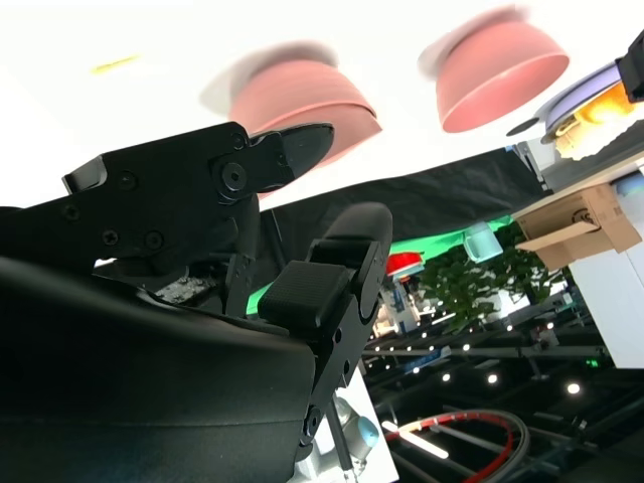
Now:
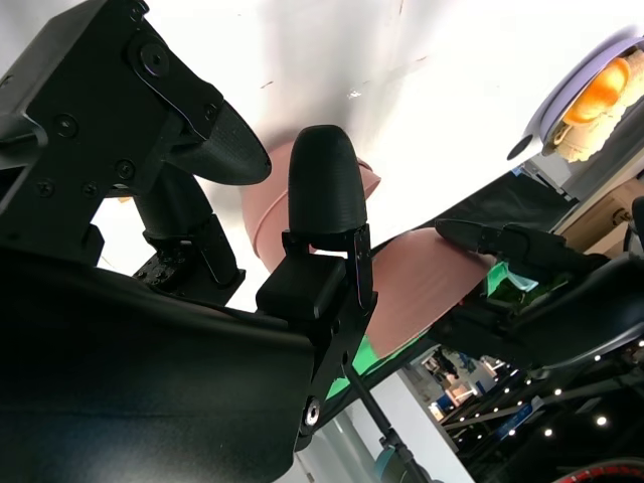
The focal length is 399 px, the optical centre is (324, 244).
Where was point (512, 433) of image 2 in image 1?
[416, 371]
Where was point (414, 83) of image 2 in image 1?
[448, 32]
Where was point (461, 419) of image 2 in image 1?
[376, 348]
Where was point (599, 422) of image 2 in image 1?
[490, 379]
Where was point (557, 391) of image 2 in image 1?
[466, 347]
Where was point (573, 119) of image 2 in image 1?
[583, 116]
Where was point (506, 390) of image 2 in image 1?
[423, 335]
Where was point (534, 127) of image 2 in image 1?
[544, 112]
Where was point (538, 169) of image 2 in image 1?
[529, 151]
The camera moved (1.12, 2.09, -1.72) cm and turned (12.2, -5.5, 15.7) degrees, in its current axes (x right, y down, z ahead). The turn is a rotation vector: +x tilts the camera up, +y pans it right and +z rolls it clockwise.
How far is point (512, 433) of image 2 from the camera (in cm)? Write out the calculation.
Match in image 1: (416, 371)
Lens distortion: small
Without the rotation = (416, 371) rotated by (-12.2, 5.5, -15.7) degrees = (515, 438)
Parallax in y = 438 − 433 = 5 px, too small to triangulate
Estimated depth ≈ 545.8 cm
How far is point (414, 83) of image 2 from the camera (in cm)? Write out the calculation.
Match in image 1: (448, 32)
Lens distortion: small
Without the rotation = (448, 32) rotated by (-12.2, 5.5, -15.7) degrees = (430, 98)
Parallax in x = 430 − 414 = 16 px
Pixels from centre = 430 − 324 = 106 px
Depth = (focal length × move right − pixels from centre × move ahead) ÷ parallax = (399 × 1.12 − 106 × (-1.72)) ÷ 16 = (446.88 − (-182.32)) ÷ 16 = 629.2 ÷ 16 = 39.3 cm
